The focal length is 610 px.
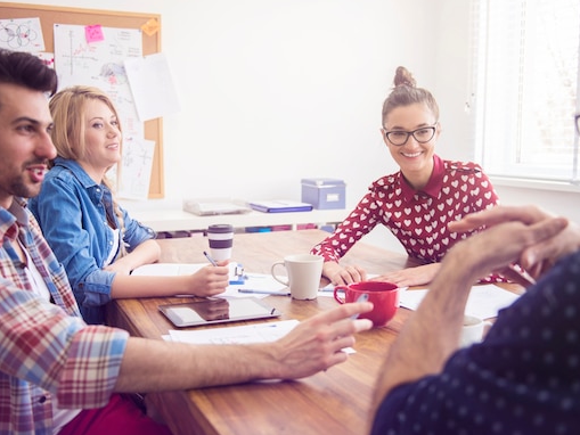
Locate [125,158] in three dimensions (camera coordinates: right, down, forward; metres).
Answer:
(-0.91, -0.33, 3.42)

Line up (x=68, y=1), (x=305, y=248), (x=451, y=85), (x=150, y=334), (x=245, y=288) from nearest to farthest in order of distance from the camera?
(x=150, y=334)
(x=245, y=288)
(x=305, y=248)
(x=68, y=1)
(x=451, y=85)

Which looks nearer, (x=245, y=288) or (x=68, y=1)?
(x=245, y=288)

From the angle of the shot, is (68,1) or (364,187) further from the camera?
(364,187)

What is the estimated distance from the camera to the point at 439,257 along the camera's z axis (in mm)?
2026

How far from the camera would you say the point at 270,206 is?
11.0 ft

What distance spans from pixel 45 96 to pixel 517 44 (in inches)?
116

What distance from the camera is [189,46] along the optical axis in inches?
138

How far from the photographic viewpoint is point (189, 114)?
354cm

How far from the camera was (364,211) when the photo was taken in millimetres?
2201

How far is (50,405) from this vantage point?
1.17m

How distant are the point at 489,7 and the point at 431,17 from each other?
0.53 meters

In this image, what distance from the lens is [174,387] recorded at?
0.99m

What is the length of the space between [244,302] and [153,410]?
12.3 inches

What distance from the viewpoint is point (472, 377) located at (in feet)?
1.96

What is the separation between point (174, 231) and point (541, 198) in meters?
1.96

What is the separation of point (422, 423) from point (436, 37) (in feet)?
12.5

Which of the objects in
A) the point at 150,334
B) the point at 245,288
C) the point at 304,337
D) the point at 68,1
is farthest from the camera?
the point at 68,1

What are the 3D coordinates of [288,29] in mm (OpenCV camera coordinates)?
(-7, -1145, 3726)

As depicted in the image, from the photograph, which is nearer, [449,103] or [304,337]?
[304,337]

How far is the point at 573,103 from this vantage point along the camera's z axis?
3.13 m

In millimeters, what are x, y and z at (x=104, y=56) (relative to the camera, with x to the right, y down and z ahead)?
(-1001, -870, 3328)

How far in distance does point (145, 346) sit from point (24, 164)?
524 mm
